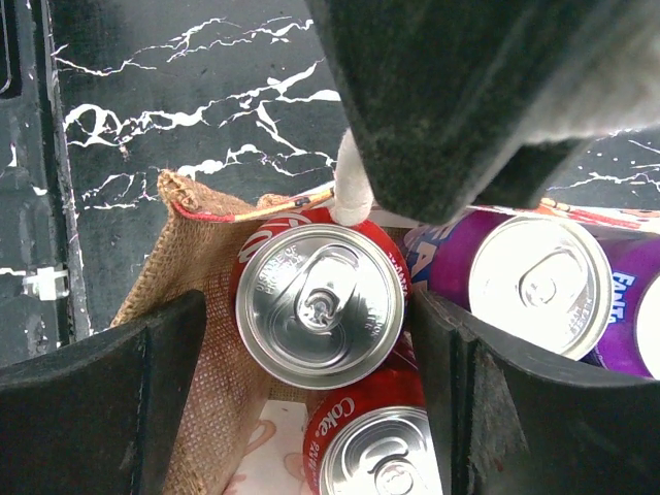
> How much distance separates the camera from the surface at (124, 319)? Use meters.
Estimated at 0.107 m.
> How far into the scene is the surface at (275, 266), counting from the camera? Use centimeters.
Estimated at 12.8 cm.
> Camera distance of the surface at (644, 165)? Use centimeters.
Around 25.3 cm.
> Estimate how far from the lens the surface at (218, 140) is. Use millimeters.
I'd say 254 mm.
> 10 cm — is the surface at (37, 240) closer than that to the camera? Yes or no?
No.
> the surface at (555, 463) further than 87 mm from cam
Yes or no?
No.
